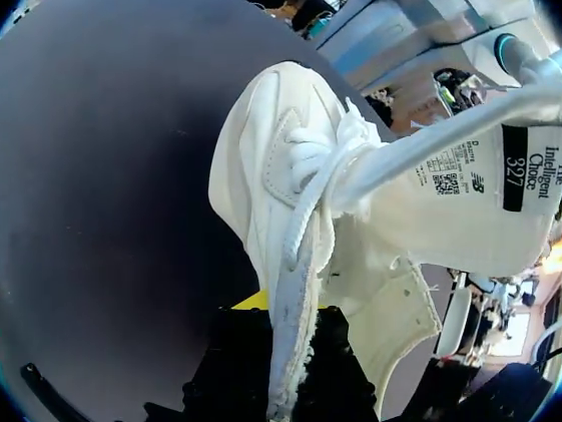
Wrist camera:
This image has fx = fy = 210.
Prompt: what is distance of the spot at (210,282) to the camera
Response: The distance between the lens and the spot at (210,282) is 19.9 centimetres.

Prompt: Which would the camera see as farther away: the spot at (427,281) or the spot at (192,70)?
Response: Comparing how far the spot at (427,281) and the spot at (192,70) are from the camera, the farther is the spot at (427,281).

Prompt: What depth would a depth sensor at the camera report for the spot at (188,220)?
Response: Relative to the camera, the spot at (188,220) sits at a depth of 19.8 centimetres.

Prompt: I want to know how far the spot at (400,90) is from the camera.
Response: The spot at (400,90) lies at roughly 168.4 centimetres from the camera.

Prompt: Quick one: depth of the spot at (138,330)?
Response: From the viewpoint of this photo, the spot at (138,330) is 15.1 centimetres away.

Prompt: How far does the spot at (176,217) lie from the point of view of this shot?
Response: By my estimate, the spot at (176,217) is 19.2 centimetres from the camera.

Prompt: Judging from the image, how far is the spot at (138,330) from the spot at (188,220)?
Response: The real-world distance between the spot at (138,330) and the spot at (188,220) is approximately 13.0 centimetres.

